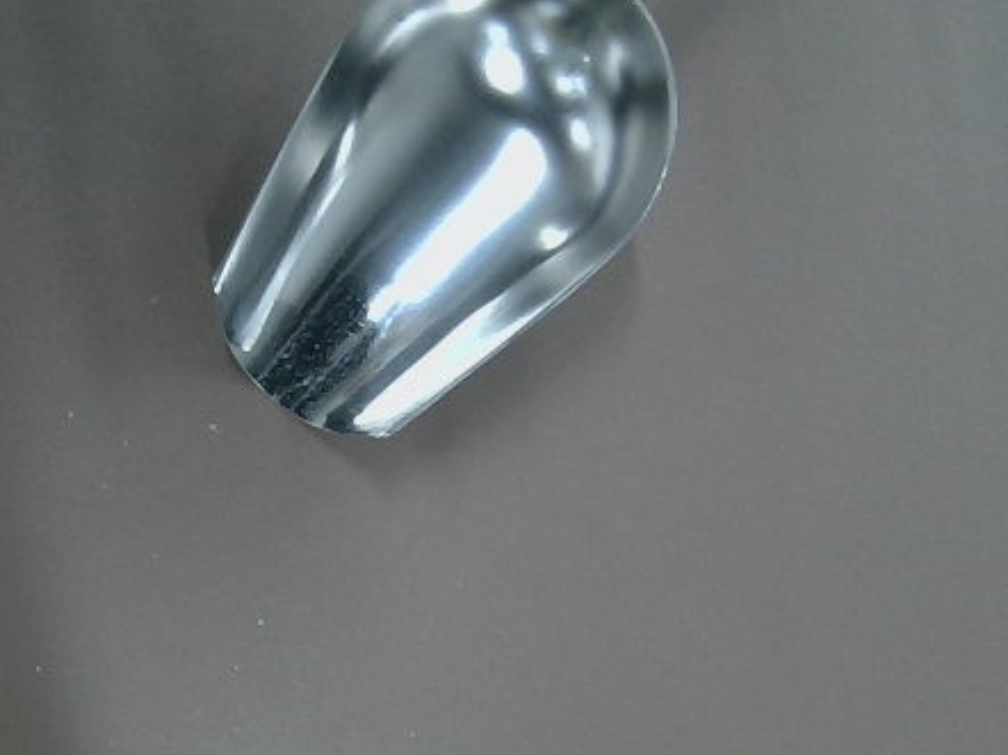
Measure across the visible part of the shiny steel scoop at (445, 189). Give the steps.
Actual size ≈ 9.6 cm
Edges: (307, 101), (587, 280)
Apparent size = sqrt((587 - 307)^2 + (280 - 101)^2) = 332 px
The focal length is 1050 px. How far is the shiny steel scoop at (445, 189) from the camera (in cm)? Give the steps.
Distance from the camera = focal length * actual size / apparent size = 1050 * 9.6 / 332 = 30.4 cm
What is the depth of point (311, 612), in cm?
33.9
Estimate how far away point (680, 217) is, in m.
0.343
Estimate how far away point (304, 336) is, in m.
0.318
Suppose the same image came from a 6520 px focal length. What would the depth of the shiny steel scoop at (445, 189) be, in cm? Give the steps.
Distance from the camera = focal length * actual size / apparent size = 6520 * 9.6 / 332 = 188.5 cm
